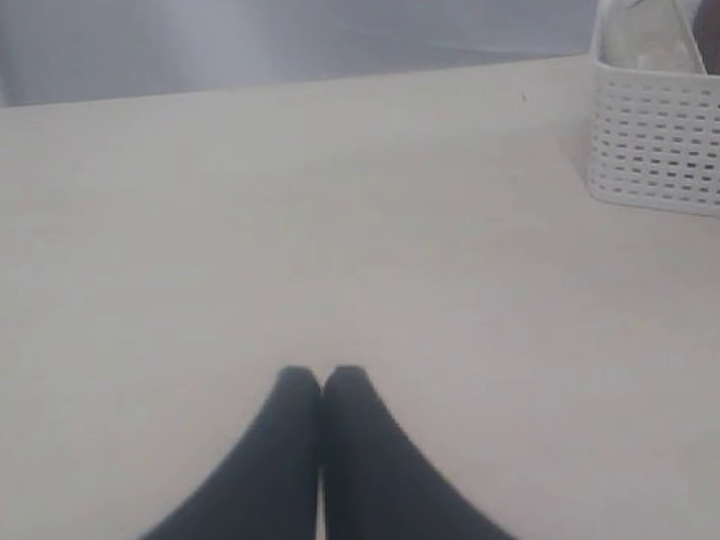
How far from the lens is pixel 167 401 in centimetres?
37.8

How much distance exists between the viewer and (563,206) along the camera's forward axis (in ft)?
1.633

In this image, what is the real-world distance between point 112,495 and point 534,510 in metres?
0.172

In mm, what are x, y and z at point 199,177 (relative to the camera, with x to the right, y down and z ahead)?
(-112, -65, 549)

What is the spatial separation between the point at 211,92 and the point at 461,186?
0.267 m

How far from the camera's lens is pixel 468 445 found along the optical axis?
13.78 inches

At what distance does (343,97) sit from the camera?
0.647 meters

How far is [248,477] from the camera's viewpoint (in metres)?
0.083

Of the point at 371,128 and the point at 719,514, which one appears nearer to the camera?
the point at 719,514

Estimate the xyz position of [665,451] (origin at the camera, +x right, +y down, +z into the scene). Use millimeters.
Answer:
(127, 75, 345)

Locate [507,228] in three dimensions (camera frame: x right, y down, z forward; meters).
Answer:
(0.088, -0.025, 0.480)

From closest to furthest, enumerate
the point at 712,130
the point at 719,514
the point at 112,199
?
the point at 719,514 < the point at 712,130 < the point at 112,199

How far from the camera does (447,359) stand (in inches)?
15.45

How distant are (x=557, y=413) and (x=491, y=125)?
0.287 m

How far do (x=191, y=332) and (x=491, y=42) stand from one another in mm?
470

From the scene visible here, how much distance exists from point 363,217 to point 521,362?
6.05 inches

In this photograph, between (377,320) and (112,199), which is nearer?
(377,320)

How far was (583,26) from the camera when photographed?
740 mm

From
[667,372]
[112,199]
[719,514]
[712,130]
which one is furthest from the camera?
[112,199]

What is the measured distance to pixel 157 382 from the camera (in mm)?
388

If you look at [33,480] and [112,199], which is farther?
[112,199]

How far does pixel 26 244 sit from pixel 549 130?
36.9 centimetres

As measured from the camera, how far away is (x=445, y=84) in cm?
65.8
